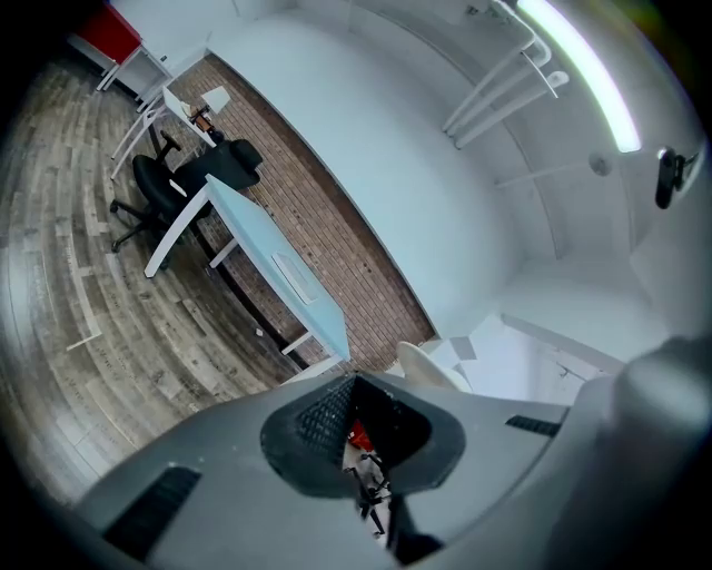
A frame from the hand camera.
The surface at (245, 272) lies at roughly 150 centimetres from the camera.
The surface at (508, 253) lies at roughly 175 centimetres from the camera.
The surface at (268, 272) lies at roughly 74 centimetres from the camera.
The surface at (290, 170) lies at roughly 139 centimetres from the camera.
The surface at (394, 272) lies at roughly 171 centimetres from the camera.
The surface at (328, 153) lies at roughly 127 centimetres from the camera.
